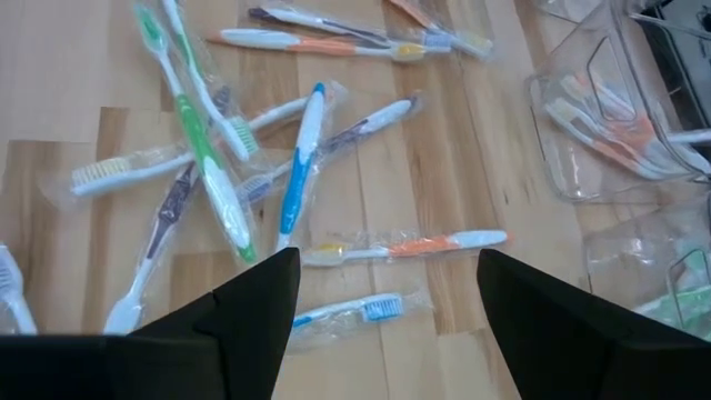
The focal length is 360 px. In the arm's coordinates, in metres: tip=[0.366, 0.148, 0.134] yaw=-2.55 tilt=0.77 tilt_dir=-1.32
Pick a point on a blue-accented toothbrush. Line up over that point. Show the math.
Blue-accented toothbrush: pixel (309, 131)
Spot straight below the gripper: (304, 300)
Error right in the picture ≈ -0.007 m
Error up in the picture ≈ 0.113 m
Picture right, in the arm's axes = (cos(yaw), sin(yaw)) = (cos(-2.55), sin(-2.55)) = (-0.830, -0.558)
Picture up, in the arm's axes = (-sin(yaw), cos(yaw)) = (0.558, -0.830)
Move = error right * picture right + error up * picture up = -0.007 * (-0.830, -0.558) + 0.113 * (0.558, -0.830) = (0.069, -0.090) m
New position = tip + move = (0.366, 0.148) + (0.069, -0.090) = (0.435, 0.058) m
Length of the move = sqrt(0.069^2 + (-0.090)^2) = 0.113 m
Lined up already (within 0.02 m)? 0.113 >= 0.02, so no
